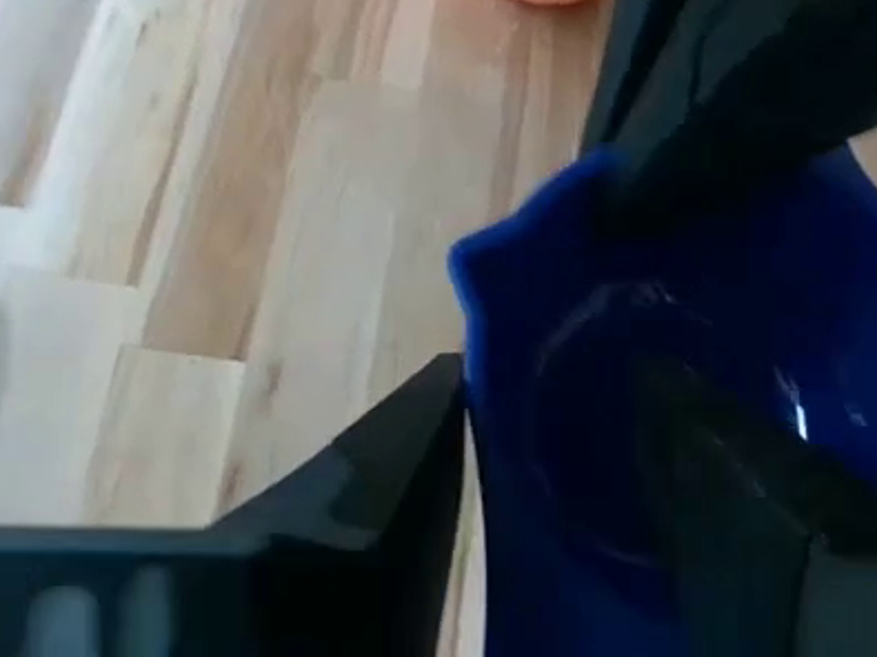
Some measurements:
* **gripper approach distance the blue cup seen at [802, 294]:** 23 millimeters
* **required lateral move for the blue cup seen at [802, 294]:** Right
